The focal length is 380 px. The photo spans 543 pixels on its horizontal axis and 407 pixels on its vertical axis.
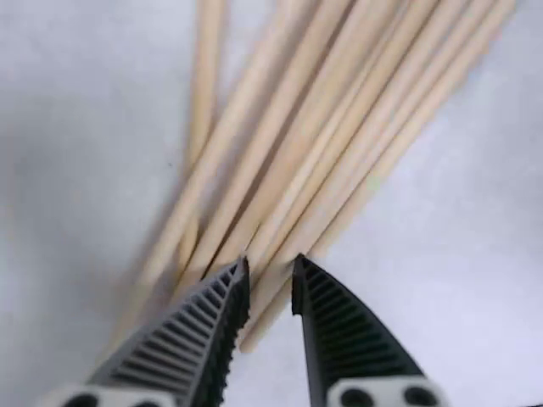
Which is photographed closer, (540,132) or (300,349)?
(540,132)

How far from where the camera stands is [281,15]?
0.09m

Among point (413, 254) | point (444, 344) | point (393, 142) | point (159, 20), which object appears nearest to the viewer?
point (159, 20)

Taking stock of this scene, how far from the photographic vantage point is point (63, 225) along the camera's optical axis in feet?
0.39

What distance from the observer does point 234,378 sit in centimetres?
17.3

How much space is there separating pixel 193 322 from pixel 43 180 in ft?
0.19

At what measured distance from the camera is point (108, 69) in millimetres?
95

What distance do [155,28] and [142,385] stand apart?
0.262 feet

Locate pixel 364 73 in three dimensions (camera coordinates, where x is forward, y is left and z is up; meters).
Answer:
(0.105, -0.028, 0.034)

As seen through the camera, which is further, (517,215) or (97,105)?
(517,215)

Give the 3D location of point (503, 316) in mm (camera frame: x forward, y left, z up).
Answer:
(164, -102, -50)

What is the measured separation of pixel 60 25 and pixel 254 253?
84 mm

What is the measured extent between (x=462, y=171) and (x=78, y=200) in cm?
11.8

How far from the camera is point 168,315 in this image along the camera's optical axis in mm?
101

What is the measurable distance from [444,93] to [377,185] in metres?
0.03

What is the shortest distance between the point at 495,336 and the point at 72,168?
182 mm

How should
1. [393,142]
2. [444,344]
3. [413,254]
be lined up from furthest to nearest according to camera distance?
[444,344], [413,254], [393,142]

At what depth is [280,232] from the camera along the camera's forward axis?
12.9 centimetres

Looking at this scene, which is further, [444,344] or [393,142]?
[444,344]

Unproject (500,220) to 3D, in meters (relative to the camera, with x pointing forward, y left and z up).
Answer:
(0.135, -0.083, -0.008)

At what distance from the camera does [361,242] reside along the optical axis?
0.441 ft

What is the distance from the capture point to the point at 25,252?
0.408 ft

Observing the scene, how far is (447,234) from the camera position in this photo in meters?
0.14
